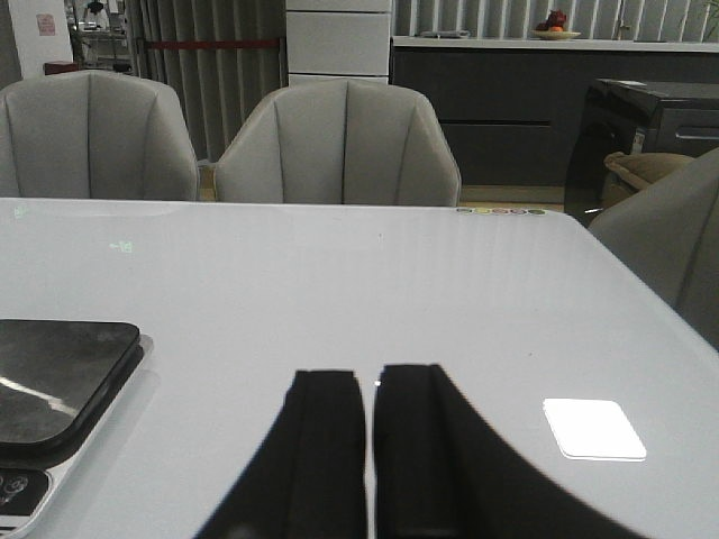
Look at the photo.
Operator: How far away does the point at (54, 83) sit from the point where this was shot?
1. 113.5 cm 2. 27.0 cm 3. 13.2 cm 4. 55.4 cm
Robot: 1
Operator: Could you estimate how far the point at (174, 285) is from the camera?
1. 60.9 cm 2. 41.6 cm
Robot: 1
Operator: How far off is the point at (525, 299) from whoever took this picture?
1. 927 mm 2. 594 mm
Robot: 2
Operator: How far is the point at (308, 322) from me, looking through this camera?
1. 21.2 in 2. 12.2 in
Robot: 1
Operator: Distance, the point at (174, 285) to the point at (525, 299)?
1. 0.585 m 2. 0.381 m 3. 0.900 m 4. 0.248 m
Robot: 2
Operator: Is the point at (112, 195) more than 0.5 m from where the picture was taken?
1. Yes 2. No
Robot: 1
